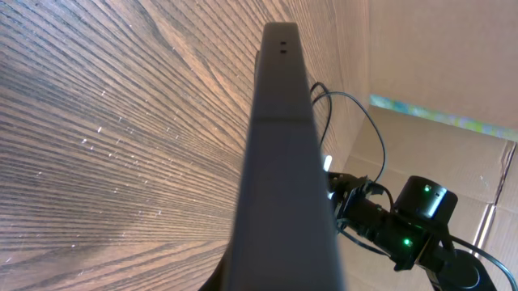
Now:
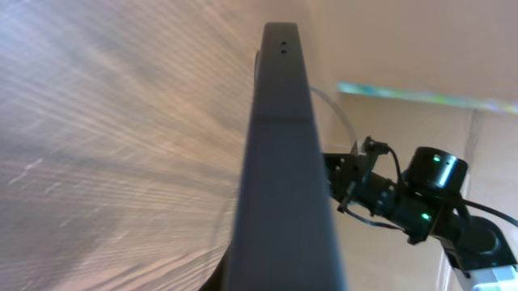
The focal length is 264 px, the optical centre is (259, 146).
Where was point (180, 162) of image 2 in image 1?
[221, 150]
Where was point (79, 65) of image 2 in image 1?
[154, 40]
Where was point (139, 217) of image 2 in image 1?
[177, 197]
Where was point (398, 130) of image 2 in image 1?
[427, 152]
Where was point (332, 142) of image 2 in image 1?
[354, 154]
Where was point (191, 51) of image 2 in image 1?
[250, 41]
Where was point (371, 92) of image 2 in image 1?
[403, 109]
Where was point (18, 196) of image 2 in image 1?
[83, 157]
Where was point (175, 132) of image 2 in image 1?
[222, 119]
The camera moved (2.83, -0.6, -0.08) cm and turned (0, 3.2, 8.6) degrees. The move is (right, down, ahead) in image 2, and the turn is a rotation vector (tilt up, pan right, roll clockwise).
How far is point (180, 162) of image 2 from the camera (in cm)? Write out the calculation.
Same point in image 1: (221, 150)
Lens distortion: small
Without the rotation = (221, 150) rotated by (0, -3.2, -8.6) degrees = (207, 157)
Disparity in x = 207 - 180 = 27 px
Pixels from centre = 207 - 259 = -52 px
Depth = (focal length × move right - pixels from centre × move ahead) / disparity = (264 × 2.83 - (-52) × (-0.08)) / 27 = (747.12 - 4.16) / 27 = 742.96 / 27 = 27.5 cm
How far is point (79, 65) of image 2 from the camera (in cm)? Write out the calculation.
Same point in image 1: (154, 40)
Lens distortion: small
Without the rotation = (154, 40) rotated by (0, -3.2, -8.6) degrees = (121, 56)
Disparity in x = 121 - 79 = 42 px
Pixels from centre = 121 - 259 = -138 px
Depth = (focal length × move right - pixels from centre × move ahead) / disparity = (264 × 2.83 - (-138) × (-0.08)) / 42 = (747.12 - 11.04) / 42 = 736.08 / 42 = 17.5 cm
